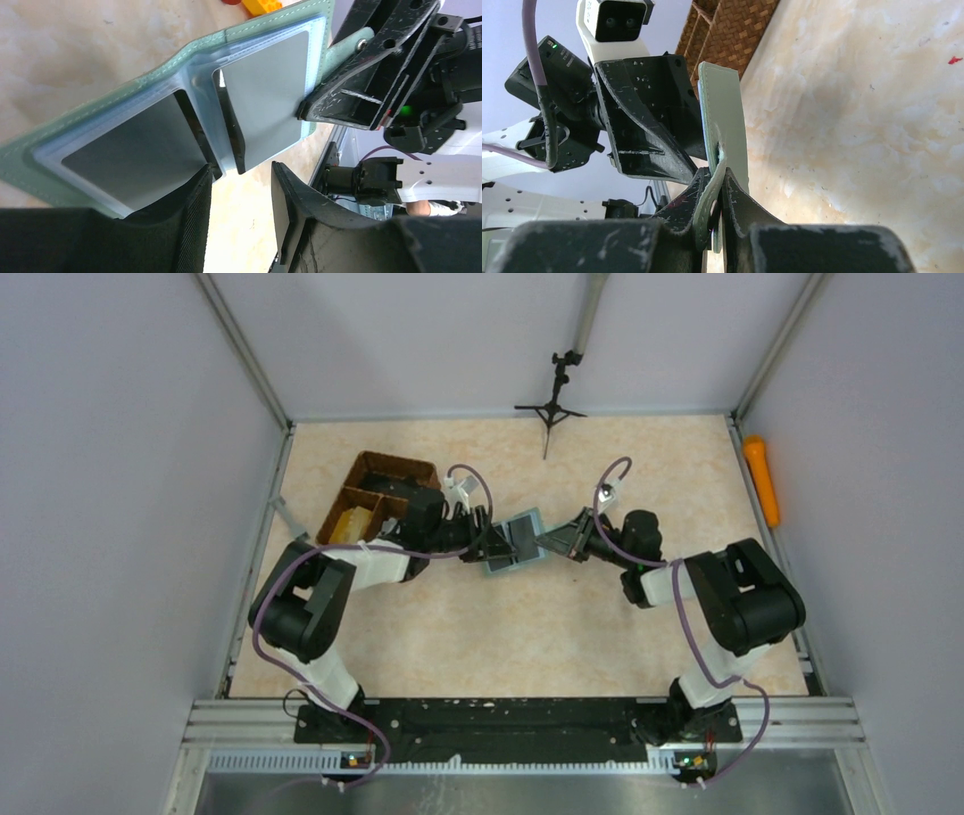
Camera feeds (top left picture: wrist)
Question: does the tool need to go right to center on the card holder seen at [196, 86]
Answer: Nope.

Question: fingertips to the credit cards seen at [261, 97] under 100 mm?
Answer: Yep.

